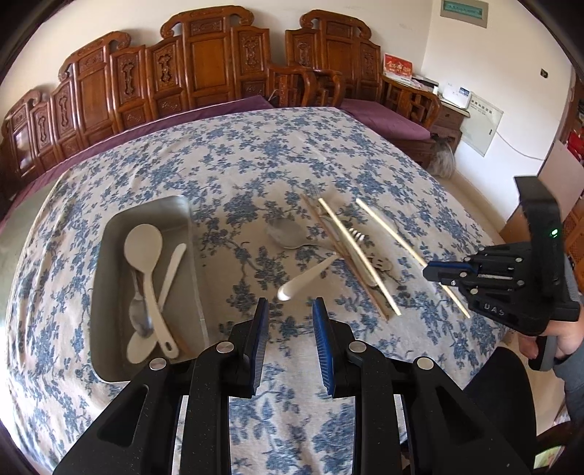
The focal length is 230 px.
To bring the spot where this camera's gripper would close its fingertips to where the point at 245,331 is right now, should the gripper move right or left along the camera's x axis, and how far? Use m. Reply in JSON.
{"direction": "left", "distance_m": 0.020}

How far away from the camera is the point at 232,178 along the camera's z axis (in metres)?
0.36

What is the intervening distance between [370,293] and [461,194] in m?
1.75

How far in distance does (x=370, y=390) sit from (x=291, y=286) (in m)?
0.14

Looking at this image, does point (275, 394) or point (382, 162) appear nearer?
point (275, 394)

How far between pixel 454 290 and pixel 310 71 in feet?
2.73

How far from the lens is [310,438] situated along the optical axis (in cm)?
14.5

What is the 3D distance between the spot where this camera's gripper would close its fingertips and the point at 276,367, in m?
0.10

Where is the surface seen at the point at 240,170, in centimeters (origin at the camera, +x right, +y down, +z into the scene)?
(-9.1, -14.0, 37.7)

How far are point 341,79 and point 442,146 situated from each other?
45.58 inches

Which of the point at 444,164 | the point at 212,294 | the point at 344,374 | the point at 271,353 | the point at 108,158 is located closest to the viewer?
the point at 344,374

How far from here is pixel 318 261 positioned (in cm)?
26.7

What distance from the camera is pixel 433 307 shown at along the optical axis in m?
0.23

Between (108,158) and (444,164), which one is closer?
(108,158)

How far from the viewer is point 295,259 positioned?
0.874ft

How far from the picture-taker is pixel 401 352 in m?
0.20

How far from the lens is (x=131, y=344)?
0.544ft

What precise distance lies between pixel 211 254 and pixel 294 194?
6.28 inches

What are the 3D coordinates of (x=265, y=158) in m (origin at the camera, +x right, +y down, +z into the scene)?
(-0.049, -0.172, 0.404)

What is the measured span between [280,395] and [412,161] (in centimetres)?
55.1

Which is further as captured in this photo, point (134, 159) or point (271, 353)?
point (134, 159)

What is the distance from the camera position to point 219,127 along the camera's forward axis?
0.51 metres

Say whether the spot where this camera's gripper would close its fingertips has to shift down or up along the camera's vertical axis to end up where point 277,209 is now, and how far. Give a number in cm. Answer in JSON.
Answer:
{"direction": "up", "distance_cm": 9.1}

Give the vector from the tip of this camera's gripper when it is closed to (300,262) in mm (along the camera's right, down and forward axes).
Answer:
(11, -19, 134)

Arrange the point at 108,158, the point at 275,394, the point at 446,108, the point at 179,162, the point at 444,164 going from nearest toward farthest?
1. the point at 275,394
2. the point at 179,162
3. the point at 108,158
4. the point at 446,108
5. the point at 444,164

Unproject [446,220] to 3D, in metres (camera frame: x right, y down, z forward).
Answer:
(0.282, -0.051, 0.337)

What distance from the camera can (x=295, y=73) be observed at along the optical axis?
2.369 ft
